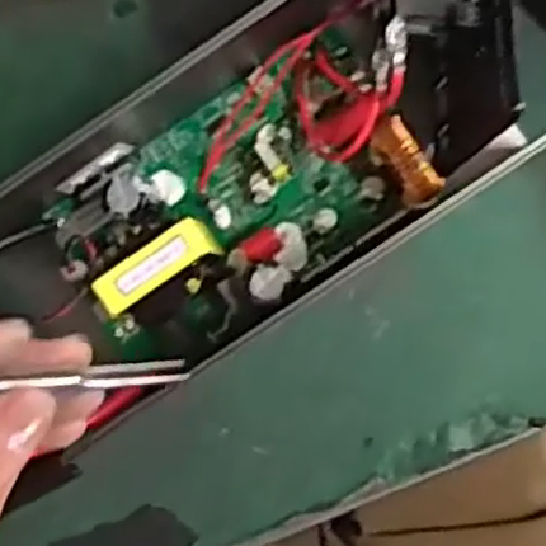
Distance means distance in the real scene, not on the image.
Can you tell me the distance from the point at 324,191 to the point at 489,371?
4.03 inches

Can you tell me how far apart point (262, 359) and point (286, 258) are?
0.046 metres

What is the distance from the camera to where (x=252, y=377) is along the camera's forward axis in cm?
39.1

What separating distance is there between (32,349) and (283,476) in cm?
16.2

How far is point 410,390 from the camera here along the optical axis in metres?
0.386

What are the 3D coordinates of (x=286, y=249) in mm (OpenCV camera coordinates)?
(6, -10, 380)

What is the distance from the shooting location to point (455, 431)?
0.386 meters

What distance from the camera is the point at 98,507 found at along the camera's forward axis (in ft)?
1.314

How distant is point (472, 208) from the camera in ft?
1.258

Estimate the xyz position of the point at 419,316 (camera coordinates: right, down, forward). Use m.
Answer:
(0.062, 0.018, 0.386)

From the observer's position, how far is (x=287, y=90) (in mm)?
384

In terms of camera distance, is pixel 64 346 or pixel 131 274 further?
pixel 131 274

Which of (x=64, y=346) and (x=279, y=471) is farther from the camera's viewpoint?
(x=279, y=471)

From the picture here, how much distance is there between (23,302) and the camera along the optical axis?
0.404 metres

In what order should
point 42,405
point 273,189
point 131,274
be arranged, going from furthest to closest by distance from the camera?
point 273,189, point 131,274, point 42,405

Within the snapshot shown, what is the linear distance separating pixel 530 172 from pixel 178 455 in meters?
0.192

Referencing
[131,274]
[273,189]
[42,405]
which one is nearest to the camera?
[42,405]

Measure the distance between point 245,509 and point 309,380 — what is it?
0.062 m

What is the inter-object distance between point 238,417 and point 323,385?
3.9cm

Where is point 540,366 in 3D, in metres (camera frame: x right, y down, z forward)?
(0.111, 0.039, 0.383)

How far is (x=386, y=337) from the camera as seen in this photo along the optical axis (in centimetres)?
38.7

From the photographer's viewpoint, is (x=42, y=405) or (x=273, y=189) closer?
(x=42, y=405)

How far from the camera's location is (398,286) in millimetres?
387
